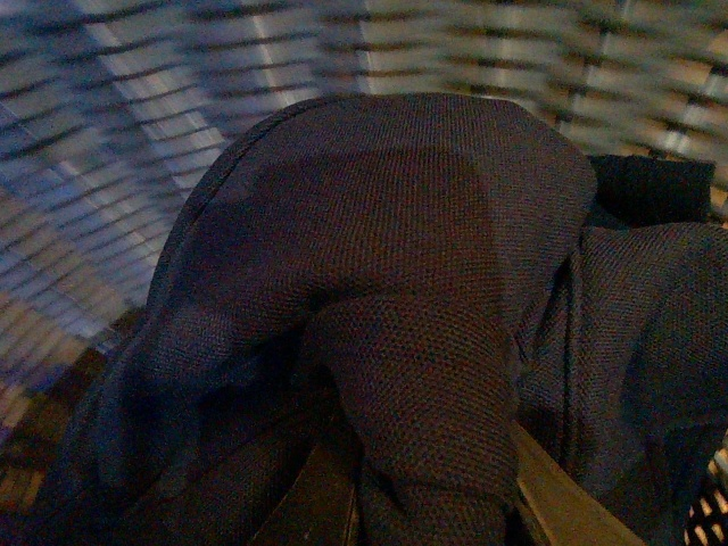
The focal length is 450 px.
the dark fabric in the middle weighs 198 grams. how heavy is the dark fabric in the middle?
198 grams
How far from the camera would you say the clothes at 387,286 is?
Roughly 7.3 cm
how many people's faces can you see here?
none
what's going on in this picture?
a close-up of dark fabric bunched up in front of a gripper, inside what looks like a woven basket.
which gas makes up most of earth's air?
nitrogen
